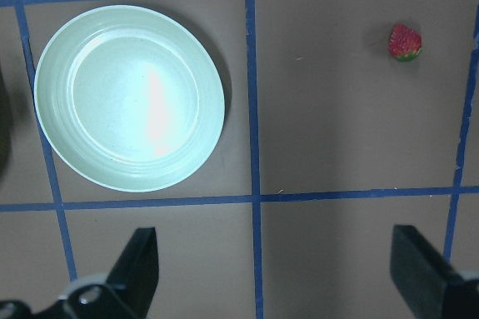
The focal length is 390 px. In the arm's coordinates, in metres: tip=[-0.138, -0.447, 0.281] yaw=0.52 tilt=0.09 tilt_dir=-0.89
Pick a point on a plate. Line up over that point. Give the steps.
Plate: at (128, 97)
Spot straight below the gripper: (258, 100)
Gap right in the image ≈ -0.141 m
Gap up in the image ≈ 0.008 m
Image right, in the arm's axes = (cos(yaw), sin(yaw)) = (cos(0.52), sin(0.52)) = (0.868, 0.497)
Image up, in the arm's axes = (-sin(yaw), cos(yaw)) = (-0.497, 0.868)
Move = gap right × image right + gap up × image up = -0.141 × (0.868, 0.497) + 0.008 × (-0.497, 0.868) = (-0.126, -0.063) m
Goal = tip + move = (-0.138, -0.447) + (-0.126, -0.063) = (-0.264, -0.510) m
Length of the move = √((-0.126)² + (-0.063)²) = 0.141 m
Lined up before moving (within 0.02 m)? 0.141 ≥ 0.02, so no
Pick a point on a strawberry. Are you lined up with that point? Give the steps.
Strawberry: at (404, 41)
Spot straight below the gripper: (258, 100)
Gap right in the image ≈ 0.147 m
Gap up in the image ≈ 0.061 m
Image right, in the arm's axes = (cos(yaw), sin(yaw)) = (cos(0.52), sin(0.52)) = (0.868, 0.497)
Image up, in the arm's axes = (-sin(yaw), cos(yaw)) = (-0.497, 0.868)
Move = gap right × image right + gap up × image up = 0.147 × (0.868, 0.497) + 0.061 × (-0.497, 0.868) = (0.097, 0.126) m
Goal = tip + move = (-0.138, -0.447) + (0.097, 0.126) = (-0.041, -0.321) m
Length of the move = √(0.097² + 0.126²) = 0.159 m
Lined up (within 0.02 m)? 0.159 ≥ 0.02, so no
